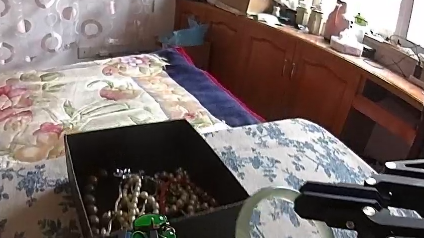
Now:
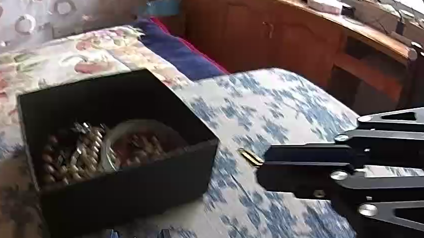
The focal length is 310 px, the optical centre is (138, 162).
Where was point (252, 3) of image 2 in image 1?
[276, 39]
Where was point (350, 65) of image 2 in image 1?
[367, 108]
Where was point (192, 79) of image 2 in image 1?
[215, 115]
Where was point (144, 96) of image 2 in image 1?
[180, 145]
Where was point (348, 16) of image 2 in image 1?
[368, 58]
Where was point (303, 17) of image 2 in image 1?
[325, 58]
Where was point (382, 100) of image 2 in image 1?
[396, 145]
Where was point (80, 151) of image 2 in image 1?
[121, 195]
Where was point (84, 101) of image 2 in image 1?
[123, 147]
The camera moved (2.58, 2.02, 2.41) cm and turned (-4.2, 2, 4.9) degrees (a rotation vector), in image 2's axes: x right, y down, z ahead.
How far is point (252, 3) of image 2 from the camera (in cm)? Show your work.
Match in image 1: (276, 39)
Lens distortion: too large to triangulate
Estimated depth: about 136.5 cm
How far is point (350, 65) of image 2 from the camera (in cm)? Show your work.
Match in image 1: (367, 108)
Lens distortion: too large to triangulate
Estimated depth: about 102.7 cm
